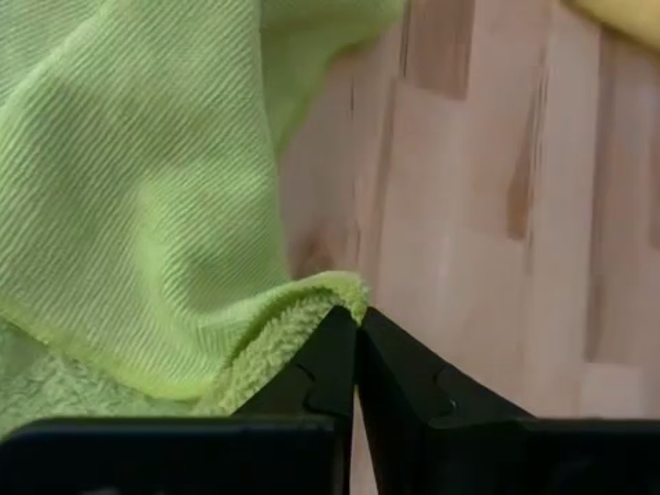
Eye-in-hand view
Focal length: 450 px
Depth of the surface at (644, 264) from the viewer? Judging by eye, the surface at (644, 264) is 259 mm from the camera.
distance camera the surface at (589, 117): Measured from the camera, the surface at (589, 117) is 256 mm away.
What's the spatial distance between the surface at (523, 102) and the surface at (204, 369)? In the real scene, the surface at (523, 102) and the surface at (204, 369) are separated by 209 mm, point to point.
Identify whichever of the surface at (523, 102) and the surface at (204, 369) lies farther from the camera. Of the surface at (523, 102) and the surface at (204, 369), the one with the larger depth is the surface at (523, 102).
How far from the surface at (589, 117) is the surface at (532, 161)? The surface at (589, 117) lies at a distance from the surface at (532, 161) of about 52 mm.
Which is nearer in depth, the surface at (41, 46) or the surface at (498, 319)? Looking at the surface at (41, 46) and the surface at (498, 319), what sits nearer the lens is the surface at (41, 46).
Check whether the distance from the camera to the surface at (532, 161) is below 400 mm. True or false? true
